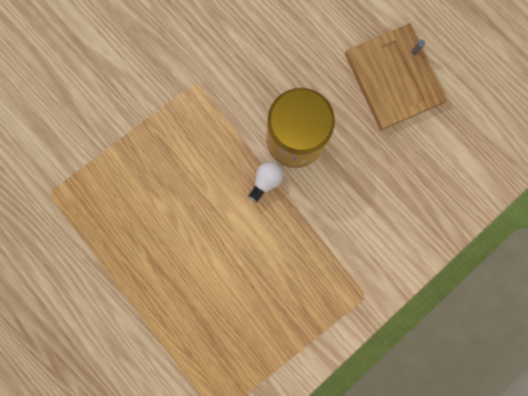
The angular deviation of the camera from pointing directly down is 6°.
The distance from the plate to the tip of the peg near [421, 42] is 1.2 inches.
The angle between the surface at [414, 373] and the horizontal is 90°.
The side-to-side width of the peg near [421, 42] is 0.4 inches.
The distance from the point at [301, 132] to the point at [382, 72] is 6.9 inches.
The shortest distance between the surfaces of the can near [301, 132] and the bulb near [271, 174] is 0.2 inches.
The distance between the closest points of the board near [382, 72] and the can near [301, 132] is 2.7 inches.
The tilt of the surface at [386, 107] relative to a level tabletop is 0°.
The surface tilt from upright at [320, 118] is 90°.
